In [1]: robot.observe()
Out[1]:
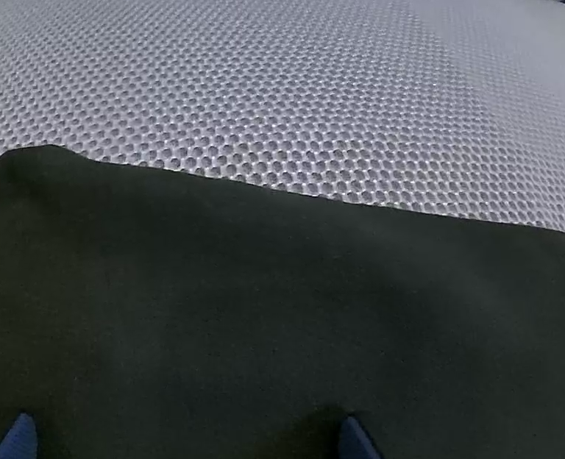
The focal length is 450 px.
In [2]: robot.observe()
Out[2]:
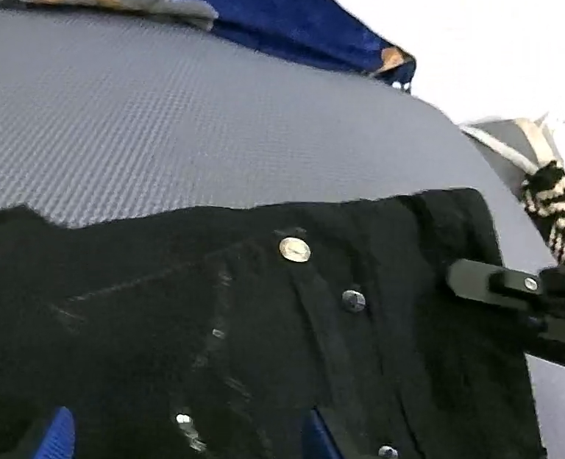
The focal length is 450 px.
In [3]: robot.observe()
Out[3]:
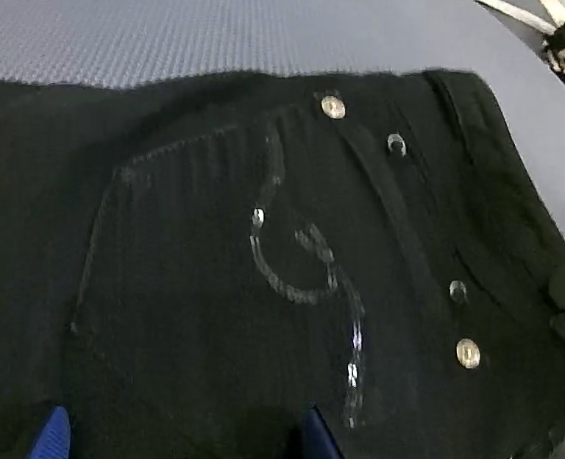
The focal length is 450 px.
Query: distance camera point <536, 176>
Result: approx. 31.7 cm
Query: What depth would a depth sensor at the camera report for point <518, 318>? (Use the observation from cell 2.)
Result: approx. 18.5 cm
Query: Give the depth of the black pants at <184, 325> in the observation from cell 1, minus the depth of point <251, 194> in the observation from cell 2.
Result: -19.0 cm
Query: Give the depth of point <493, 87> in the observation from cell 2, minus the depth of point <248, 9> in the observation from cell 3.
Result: 57.2 cm
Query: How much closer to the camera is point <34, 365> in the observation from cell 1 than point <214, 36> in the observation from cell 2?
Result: 38.2 cm
